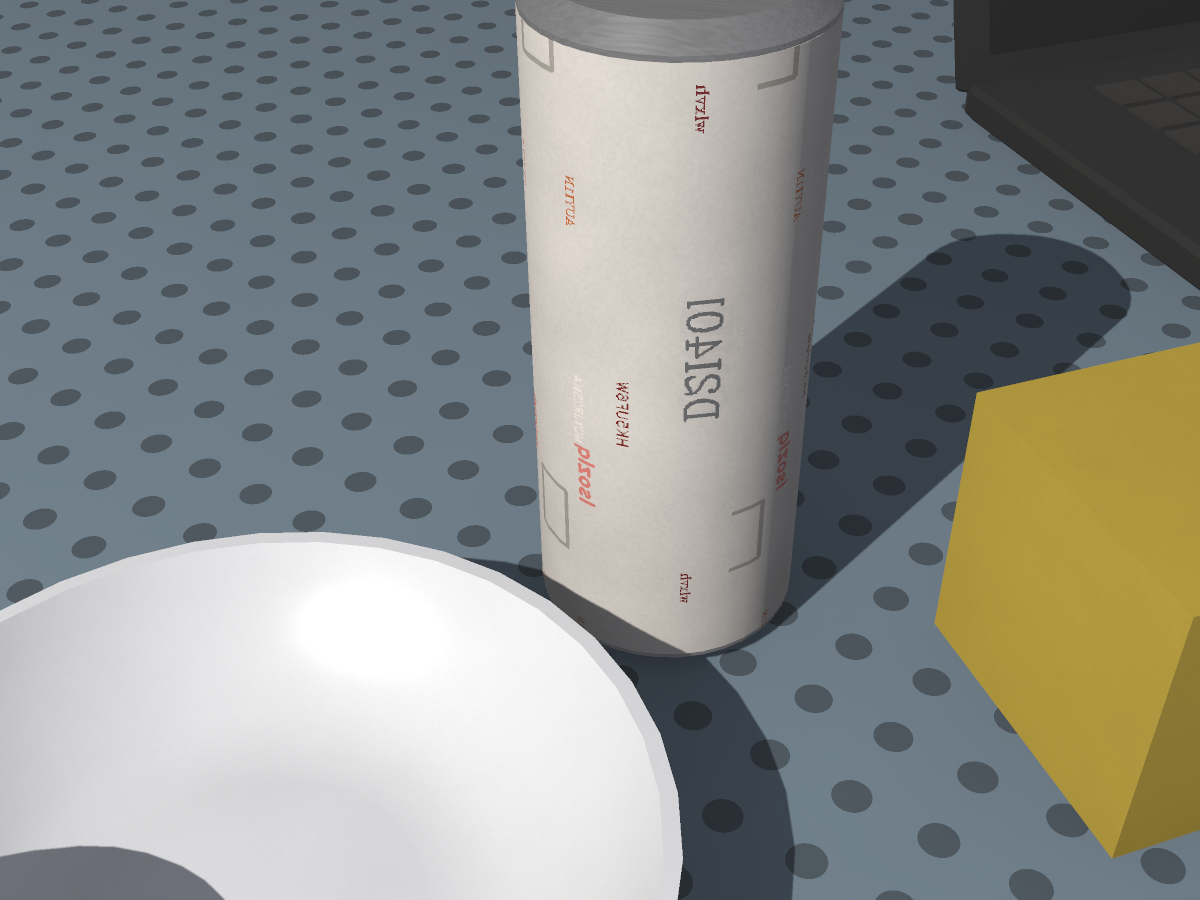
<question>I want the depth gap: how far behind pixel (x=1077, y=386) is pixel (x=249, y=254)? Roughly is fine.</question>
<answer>Approximately 161 millimetres</answer>
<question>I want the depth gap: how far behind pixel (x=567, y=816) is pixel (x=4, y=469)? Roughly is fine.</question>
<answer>Approximately 100 millimetres</answer>
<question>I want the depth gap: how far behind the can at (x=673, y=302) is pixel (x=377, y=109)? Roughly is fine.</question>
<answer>Approximately 270 millimetres</answer>
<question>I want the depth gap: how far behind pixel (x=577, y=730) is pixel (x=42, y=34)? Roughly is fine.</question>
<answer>Approximately 314 millimetres</answer>
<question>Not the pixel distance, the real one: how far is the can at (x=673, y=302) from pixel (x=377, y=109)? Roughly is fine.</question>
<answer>Approximately 301 millimetres</answer>
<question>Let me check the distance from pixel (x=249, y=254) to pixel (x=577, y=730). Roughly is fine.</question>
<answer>Approximately 228 millimetres</answer>
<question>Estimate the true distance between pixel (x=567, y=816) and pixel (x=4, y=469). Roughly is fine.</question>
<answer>Approximately 180 millimetres</answer>
